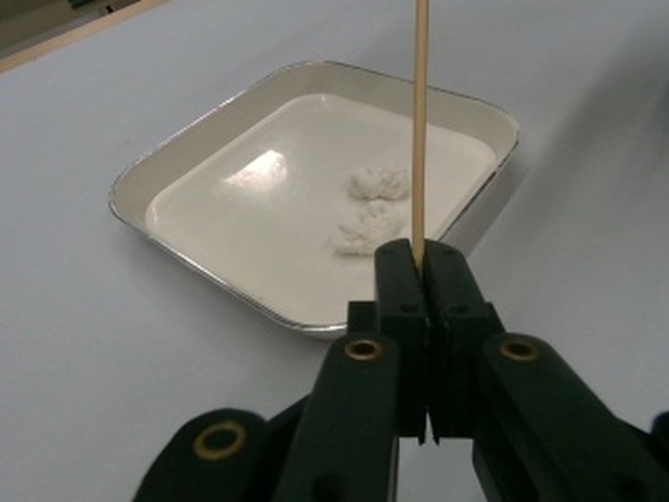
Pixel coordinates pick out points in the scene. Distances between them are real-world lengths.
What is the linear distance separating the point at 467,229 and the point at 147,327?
0.14 metres

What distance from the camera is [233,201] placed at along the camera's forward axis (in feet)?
0.73

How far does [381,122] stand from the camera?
250 millimetres

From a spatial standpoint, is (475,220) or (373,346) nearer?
(373,346)

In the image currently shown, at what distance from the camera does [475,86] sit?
0.872 feet

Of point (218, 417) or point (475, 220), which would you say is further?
point (475, 220)

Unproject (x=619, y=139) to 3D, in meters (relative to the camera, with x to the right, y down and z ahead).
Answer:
(0.143, -0.056, 0.216)

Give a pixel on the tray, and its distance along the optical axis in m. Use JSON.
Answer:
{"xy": [185, 178], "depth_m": 0.239}

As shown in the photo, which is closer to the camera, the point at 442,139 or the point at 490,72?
the point at 442,139

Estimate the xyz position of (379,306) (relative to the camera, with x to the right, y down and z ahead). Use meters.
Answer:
(0.008, 0.010, 0.080)

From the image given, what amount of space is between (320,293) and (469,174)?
0.09 meters

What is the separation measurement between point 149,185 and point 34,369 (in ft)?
0.31

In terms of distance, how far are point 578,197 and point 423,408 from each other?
15.7 cm

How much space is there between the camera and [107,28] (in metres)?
0.41

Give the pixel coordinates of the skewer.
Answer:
[421,116]

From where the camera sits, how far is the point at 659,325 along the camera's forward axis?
0.488 ft

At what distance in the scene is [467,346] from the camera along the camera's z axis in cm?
7.3

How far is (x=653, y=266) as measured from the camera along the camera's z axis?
0.16 meters

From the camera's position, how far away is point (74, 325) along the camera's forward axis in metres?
0.19
